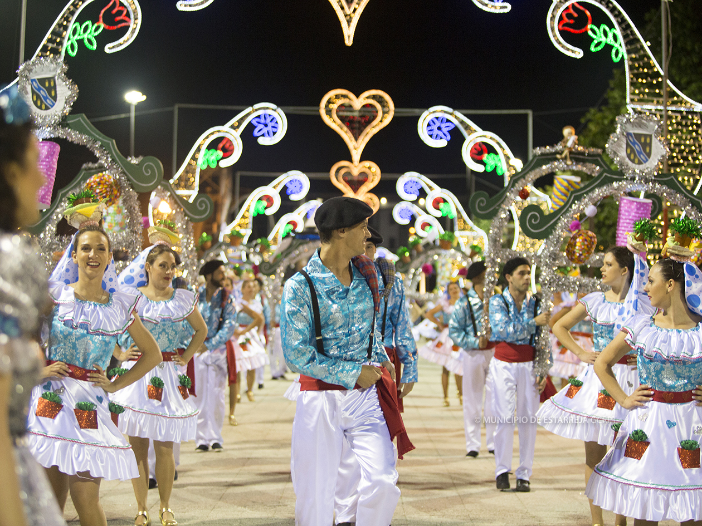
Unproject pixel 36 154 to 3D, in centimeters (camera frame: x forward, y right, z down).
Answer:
(212, -87, -30)

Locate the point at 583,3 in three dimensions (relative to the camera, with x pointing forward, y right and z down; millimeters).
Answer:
(10279, 3065, -3430)

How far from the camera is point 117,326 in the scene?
4.59 meters

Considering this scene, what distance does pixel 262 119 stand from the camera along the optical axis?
12177 mm

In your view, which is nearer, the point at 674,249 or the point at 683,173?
the point at 674,249

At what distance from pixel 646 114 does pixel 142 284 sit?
607cm

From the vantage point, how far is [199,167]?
11431 mm

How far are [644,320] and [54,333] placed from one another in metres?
3.54

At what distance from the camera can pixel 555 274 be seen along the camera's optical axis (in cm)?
876

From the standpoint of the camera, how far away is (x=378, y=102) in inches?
515

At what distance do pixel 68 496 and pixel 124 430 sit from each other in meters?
1.47

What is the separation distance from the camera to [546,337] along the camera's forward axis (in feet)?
26.5

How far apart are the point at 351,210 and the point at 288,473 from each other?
14.8ft

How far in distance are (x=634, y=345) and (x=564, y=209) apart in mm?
4463

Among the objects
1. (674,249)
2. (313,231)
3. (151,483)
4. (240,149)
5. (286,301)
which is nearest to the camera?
(286,301)

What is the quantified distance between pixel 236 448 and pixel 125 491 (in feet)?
8.13

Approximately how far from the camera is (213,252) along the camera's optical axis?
14231mm

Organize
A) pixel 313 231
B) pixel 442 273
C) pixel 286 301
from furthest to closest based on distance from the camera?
pixel 313 231, pixel 442 273, pixel 286 301

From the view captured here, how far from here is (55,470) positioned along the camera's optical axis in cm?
421

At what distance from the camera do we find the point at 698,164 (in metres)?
10.0

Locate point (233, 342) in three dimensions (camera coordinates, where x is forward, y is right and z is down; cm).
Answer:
(1180, -180, 121)

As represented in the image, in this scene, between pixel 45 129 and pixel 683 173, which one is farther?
pixel 683 173

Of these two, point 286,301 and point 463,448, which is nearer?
point 286,301
